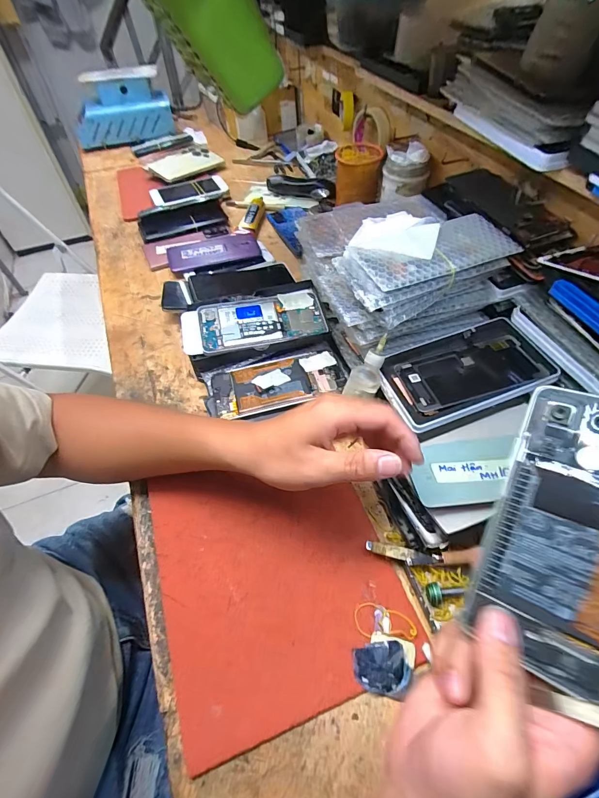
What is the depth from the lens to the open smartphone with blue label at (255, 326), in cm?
47.1
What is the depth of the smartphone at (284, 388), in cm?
43.9
